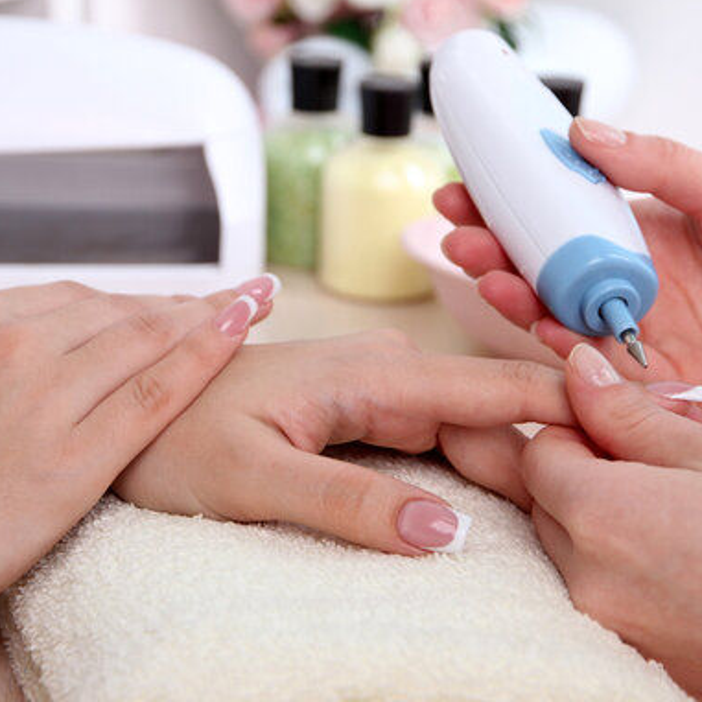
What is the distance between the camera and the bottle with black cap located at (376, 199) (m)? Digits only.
0.712
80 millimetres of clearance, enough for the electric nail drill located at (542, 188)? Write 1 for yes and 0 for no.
1
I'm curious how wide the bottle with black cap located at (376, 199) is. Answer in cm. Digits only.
4.7
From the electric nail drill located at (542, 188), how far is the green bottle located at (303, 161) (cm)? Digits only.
24.8
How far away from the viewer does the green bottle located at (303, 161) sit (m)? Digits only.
0.752
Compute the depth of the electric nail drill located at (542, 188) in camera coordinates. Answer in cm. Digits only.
51.7
